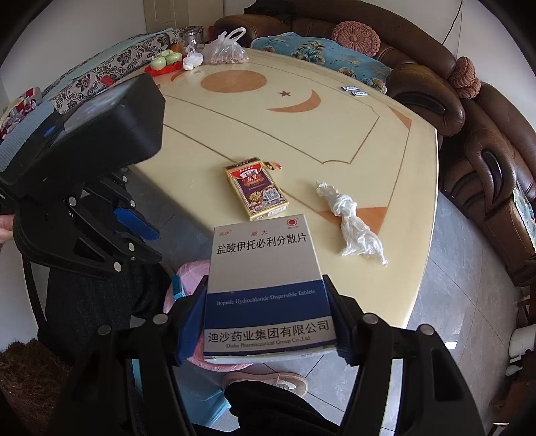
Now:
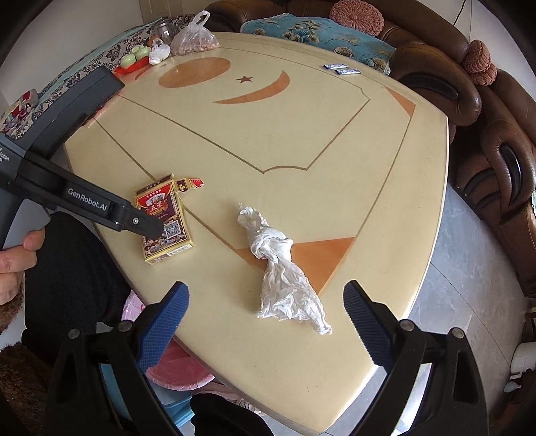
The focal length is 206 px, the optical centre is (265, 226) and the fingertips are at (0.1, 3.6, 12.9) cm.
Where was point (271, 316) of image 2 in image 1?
[351, 252]
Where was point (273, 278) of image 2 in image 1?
[349, 227]
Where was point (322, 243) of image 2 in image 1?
[370, 209]
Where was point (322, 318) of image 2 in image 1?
[382, 252]
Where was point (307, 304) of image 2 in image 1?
[373, 241]
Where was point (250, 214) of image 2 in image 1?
[325, 187]
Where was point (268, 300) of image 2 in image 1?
[350, 240]
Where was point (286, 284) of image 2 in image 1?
[358, 230]
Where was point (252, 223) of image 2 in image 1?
[329, 192]
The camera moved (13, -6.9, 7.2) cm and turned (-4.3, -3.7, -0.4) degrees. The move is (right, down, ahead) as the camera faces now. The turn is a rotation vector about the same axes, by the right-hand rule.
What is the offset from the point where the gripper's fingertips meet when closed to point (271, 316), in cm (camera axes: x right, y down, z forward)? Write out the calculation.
Same point in image 1: (351, 252)
Lens distortion: too large to triangulate
Depth ≈ 18.6 cm
Right of the camera ≈ 0.6 cm
Down from the camera ≈ 8.6 cm
Offset = (right, down, depth) - fingertips = (0.6, 8.6, 18.6) - (0.1, 3.6, 12.9) = (0.5, 5.0, 5.7) cm
Between the fingers? no
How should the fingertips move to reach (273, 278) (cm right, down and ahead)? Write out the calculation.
Same point in image 1: (349, 227)
Lens distortion: too large to triangulate
Depth ≈ 19.5 cm
Right of the camera = (x - centre x) * depth / focal length = (273 - 265) * 19.5 / 206 = 0.8 cm
Down from the camera = (y - centre y) * depth / focal length = (278 - 226) * 19.5 / 206 = 4.9 cm
Offset = (right, down, depth) - fingertips = (0.8, 4.9, 19.5) - (0.1, 3.6, 12.9) = (0.7, 1.3, 6.6) cm
Between the fingers? no
